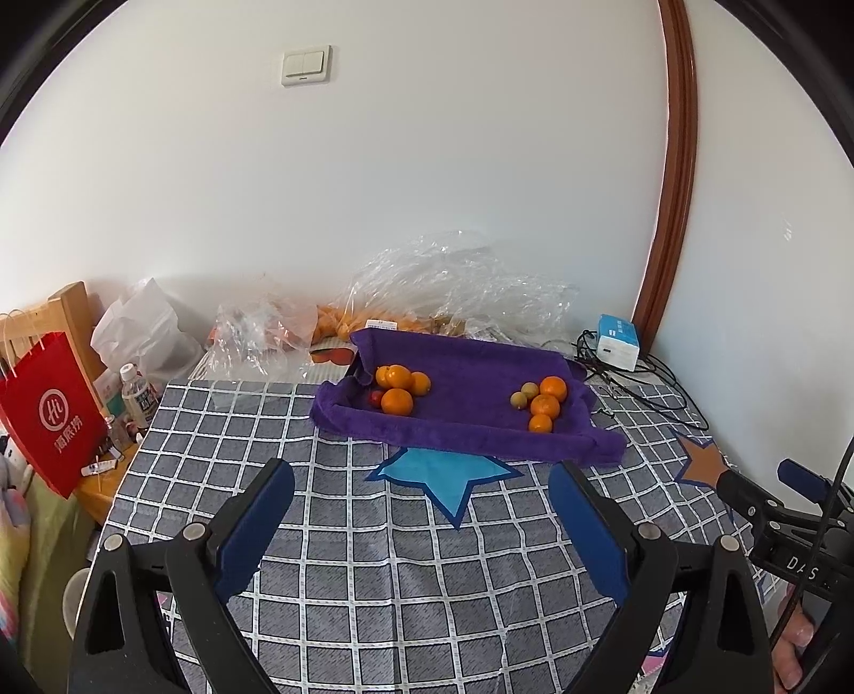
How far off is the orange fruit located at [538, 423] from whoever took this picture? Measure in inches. Approximately 15.4 in
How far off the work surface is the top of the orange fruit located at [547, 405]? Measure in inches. Approximately 1.4 in
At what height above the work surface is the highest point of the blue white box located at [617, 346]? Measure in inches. Approximately 2.7 in
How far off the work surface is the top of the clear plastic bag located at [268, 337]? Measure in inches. Approximately 3.1 in
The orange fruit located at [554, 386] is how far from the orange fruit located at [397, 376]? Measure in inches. Approximately 8.8 in
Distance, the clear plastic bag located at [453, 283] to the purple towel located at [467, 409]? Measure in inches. Approximately 10.5 in
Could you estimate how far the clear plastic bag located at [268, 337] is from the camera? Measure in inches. Approximately 18.5 in
